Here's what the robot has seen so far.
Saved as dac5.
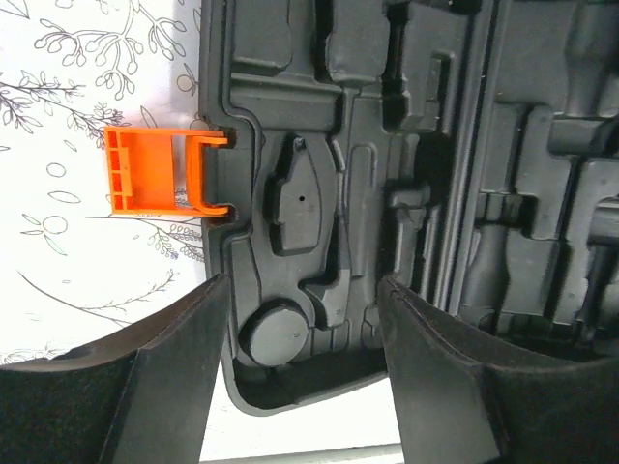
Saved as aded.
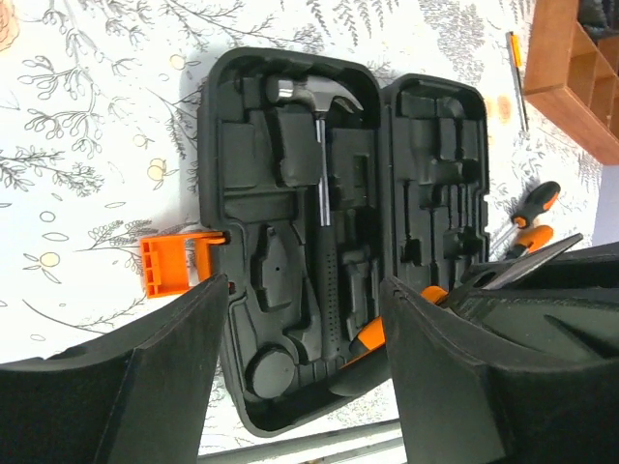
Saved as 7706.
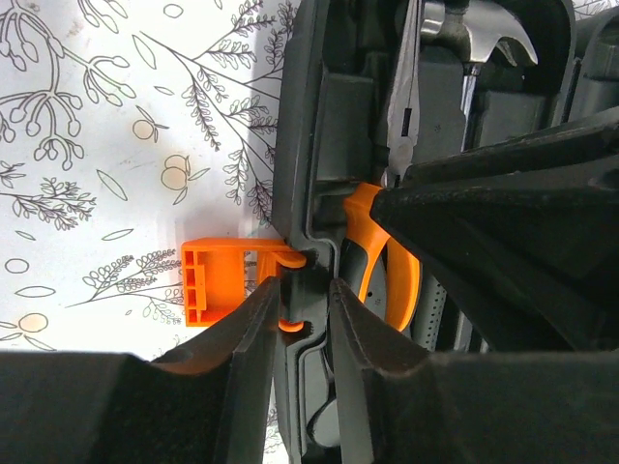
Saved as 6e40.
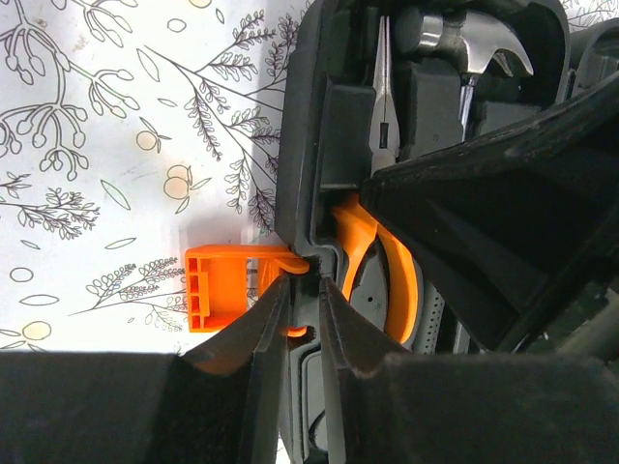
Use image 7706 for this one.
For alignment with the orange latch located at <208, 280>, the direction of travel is left.
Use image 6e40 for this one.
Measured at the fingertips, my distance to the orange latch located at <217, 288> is 4 cm.
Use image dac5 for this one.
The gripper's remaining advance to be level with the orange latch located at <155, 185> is 4 cm.
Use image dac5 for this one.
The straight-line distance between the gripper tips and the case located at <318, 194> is 6 cm.
